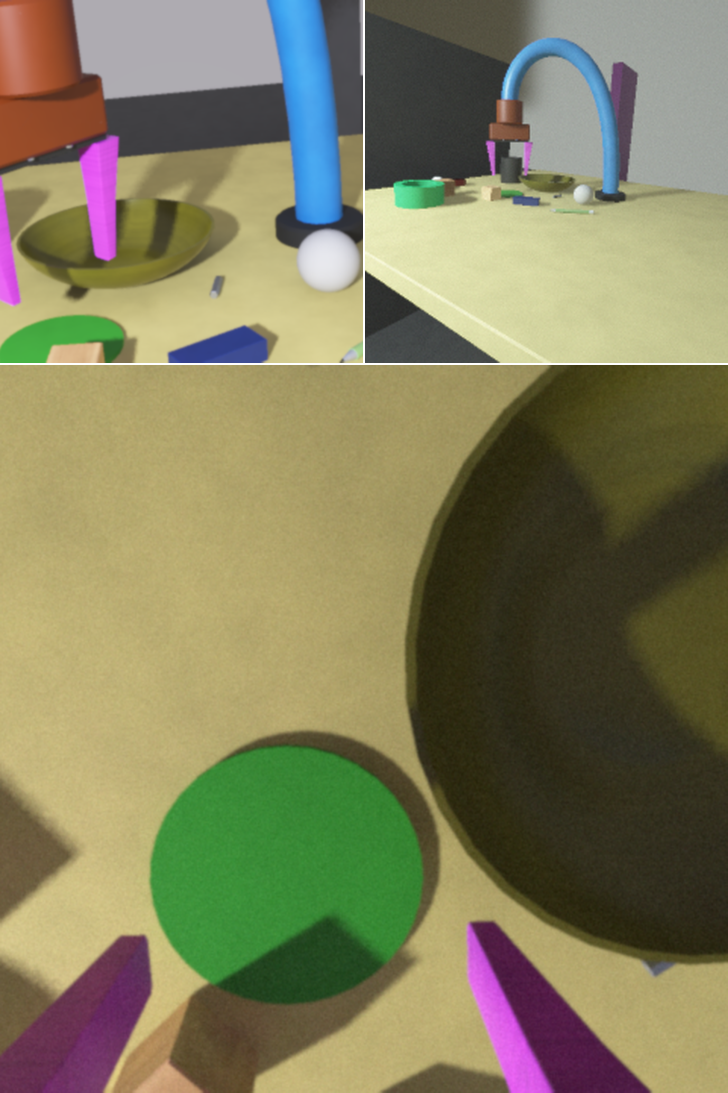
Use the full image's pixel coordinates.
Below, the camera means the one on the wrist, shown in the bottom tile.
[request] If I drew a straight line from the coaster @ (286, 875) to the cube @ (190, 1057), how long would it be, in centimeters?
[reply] 6.5 centimeters.
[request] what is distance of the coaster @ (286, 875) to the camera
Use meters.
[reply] 0.207 meters.
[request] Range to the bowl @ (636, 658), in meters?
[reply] 0.204 meters.
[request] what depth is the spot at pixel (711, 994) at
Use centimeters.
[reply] 23.2 centimeters.
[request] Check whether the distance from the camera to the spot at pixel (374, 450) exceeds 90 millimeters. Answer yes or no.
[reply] Yes.
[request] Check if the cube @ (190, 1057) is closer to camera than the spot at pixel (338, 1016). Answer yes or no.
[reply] Yes.
